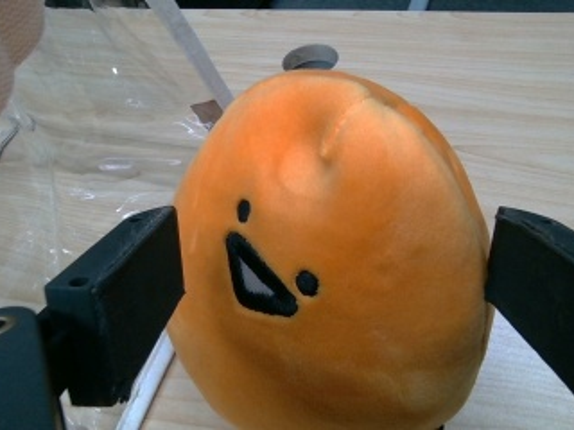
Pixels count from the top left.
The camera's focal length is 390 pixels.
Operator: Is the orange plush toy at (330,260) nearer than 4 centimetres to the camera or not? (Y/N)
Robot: N.
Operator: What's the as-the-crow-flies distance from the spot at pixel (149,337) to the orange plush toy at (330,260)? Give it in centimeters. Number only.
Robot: 4.1
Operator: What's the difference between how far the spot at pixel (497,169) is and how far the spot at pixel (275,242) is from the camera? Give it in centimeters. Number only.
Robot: 15.2
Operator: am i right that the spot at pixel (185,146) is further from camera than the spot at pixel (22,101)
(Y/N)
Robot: N.
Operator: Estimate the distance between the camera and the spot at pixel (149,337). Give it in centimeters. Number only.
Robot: 8.0
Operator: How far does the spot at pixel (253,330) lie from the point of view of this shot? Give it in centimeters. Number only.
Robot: 9.4
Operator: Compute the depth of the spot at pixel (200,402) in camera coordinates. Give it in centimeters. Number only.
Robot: 19.5
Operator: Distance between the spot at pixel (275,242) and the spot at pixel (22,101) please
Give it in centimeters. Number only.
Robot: 40.3
